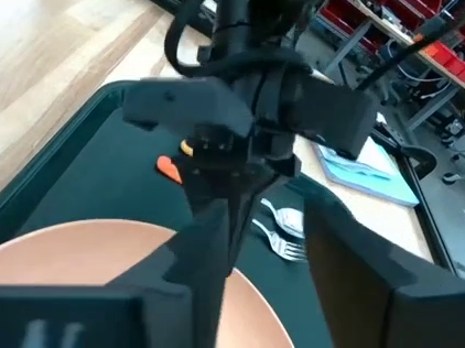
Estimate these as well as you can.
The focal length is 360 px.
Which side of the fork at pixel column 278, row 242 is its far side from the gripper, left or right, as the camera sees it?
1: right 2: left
1
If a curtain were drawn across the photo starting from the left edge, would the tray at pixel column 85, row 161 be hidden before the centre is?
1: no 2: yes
2
